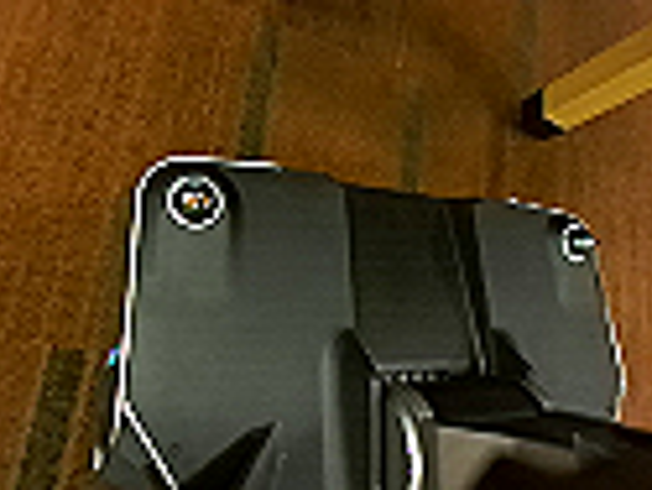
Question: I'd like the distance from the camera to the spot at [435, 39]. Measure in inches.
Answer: The spot at [435, 39] sits about 40.7 in away.

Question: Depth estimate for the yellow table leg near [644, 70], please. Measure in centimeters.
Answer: The camera is 84.5 cm from the yellow table leg near [644, 70].

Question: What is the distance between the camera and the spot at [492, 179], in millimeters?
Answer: It's 1032 mm away.

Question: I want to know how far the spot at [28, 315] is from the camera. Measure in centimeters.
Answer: Close to 65.3 cm.

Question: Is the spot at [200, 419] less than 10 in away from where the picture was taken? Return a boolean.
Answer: false

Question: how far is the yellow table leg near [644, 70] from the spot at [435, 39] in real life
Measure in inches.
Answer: Best guess: 16.4 in.

